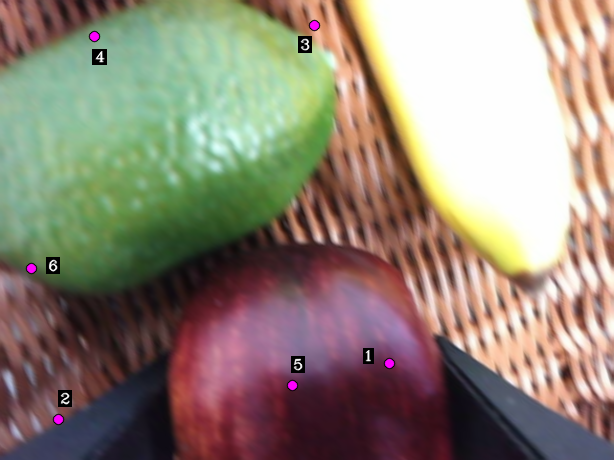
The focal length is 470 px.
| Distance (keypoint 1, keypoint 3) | 9.5 cm. |
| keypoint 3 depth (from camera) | 13.4 cm. |
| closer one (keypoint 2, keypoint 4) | Keypoint 4. |
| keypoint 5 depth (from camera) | 8.2 cm. |
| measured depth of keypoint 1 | 8.6 cm. |
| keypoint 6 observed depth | 9.3 cm. |
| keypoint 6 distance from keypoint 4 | 4.6 cm. |
